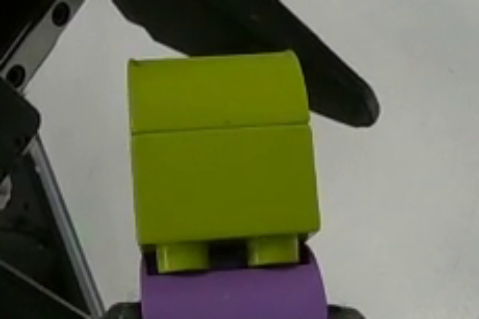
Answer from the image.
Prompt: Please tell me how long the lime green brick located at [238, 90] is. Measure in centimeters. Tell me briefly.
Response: The overall length of the lime green brick located at [238, 90] works out to 3.0 centimetres.

